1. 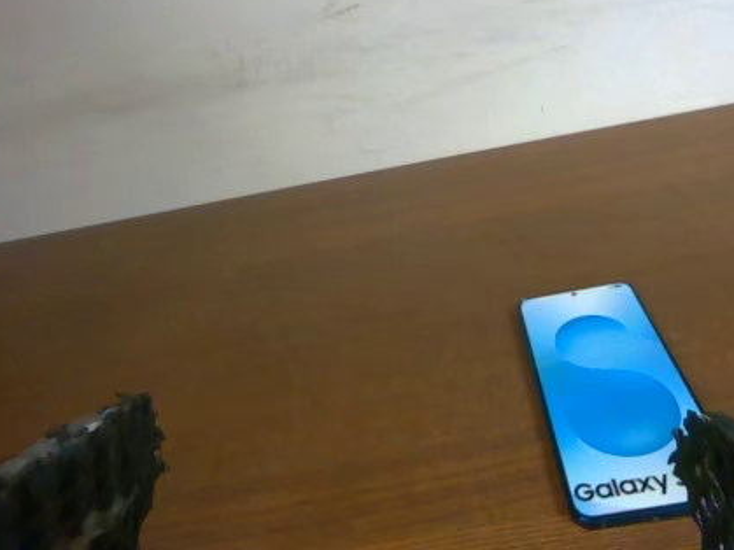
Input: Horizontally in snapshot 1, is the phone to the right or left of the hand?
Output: Right
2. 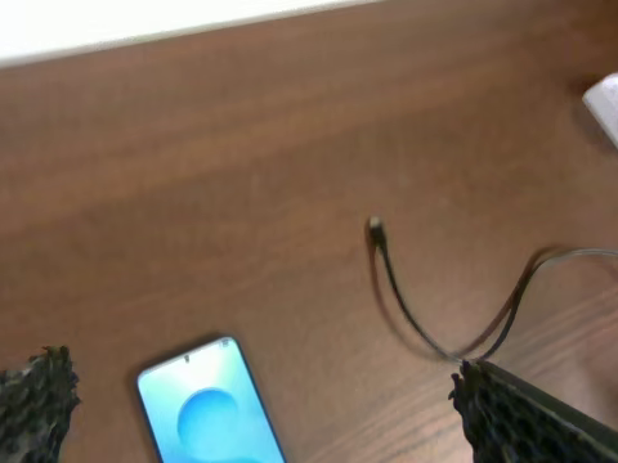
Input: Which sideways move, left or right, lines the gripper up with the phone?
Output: Left
